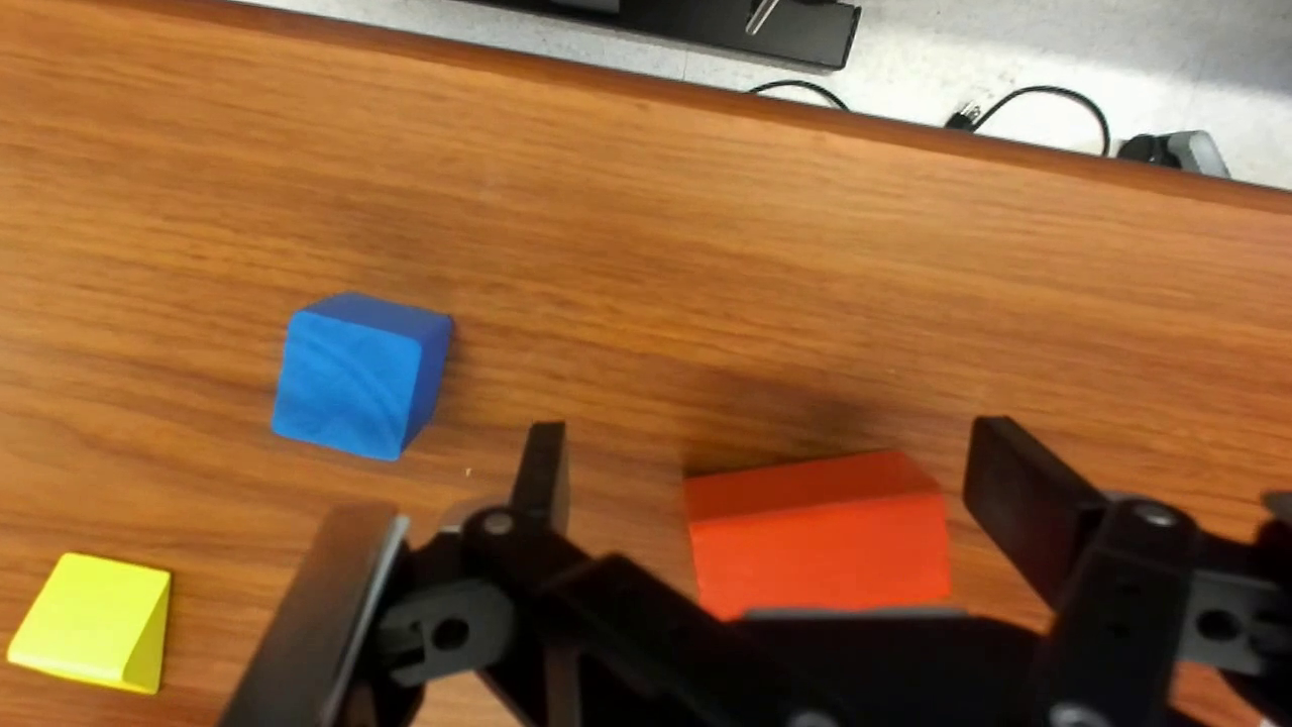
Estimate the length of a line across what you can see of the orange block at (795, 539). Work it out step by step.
Real size ≈ 5.2 cm
Endpoints: (692, 551), (944, 522)
Size in pixels = √((944 − 692)² + (551 − 522)²) = 254 px
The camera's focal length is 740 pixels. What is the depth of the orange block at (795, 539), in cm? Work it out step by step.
Depth = focal length × real size ÷ size in pixels = 740 × 5.2 ÷ 254 = 15.1 cm
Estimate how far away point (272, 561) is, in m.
0.206
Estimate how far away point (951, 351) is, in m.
0.191
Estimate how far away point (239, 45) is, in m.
0.177
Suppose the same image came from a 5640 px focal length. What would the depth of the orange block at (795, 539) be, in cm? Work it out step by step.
Depth = focal length × real size ÷ size in pixels = 5640 × 5.2 ÷ 254 = 115.5 cm
